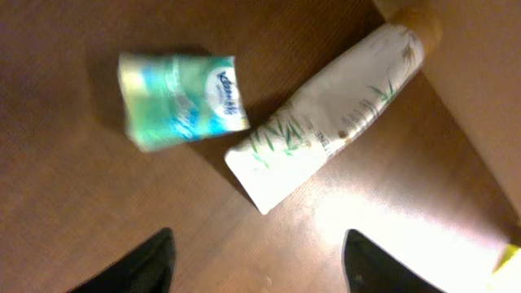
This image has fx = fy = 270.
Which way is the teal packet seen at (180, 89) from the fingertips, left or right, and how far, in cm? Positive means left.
4.9
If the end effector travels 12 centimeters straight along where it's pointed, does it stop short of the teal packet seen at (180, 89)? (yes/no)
No
